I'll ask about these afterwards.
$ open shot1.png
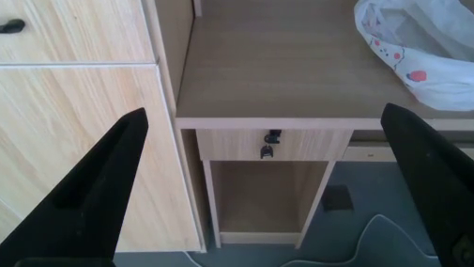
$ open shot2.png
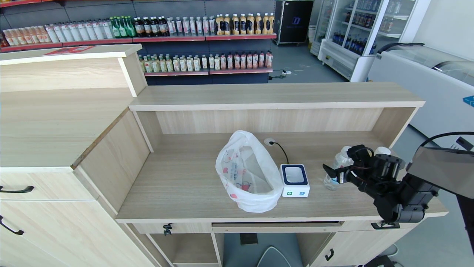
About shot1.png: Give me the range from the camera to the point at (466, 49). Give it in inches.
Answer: Roughly 22.7 in from the viewpoint.
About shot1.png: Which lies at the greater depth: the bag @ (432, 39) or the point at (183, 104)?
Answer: It would be the bag @ (432, 39).
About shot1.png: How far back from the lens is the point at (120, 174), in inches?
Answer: Roughly 4.1 in from the viewpoint.
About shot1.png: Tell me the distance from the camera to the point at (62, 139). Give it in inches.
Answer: Its depth is about 22.4 in.
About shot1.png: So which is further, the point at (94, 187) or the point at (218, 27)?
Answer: The point at (218, 27) is the farther one.
